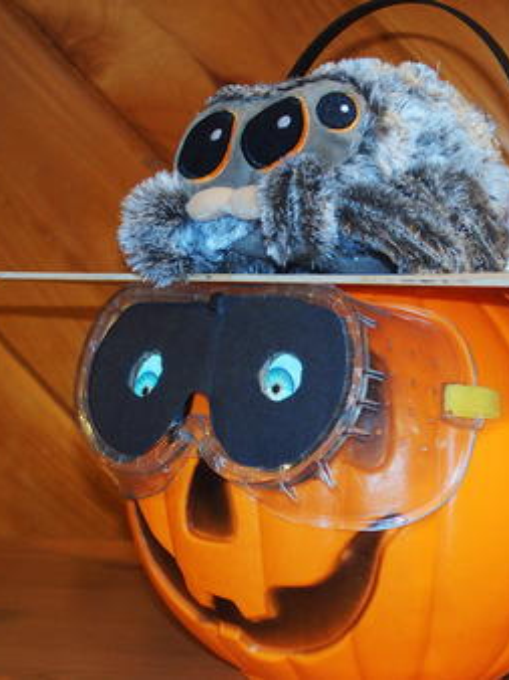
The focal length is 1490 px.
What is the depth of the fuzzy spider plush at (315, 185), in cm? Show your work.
Endpoints: (122, 201), (508, 187)
Real size ≈ 15.9 cm
Apparent size = √((508 - 122)² + (201 - 187)²) = 386 px
Depth = focal length × real size / apparent size = 1490 × 15.9 / 386 = 61.4 cm
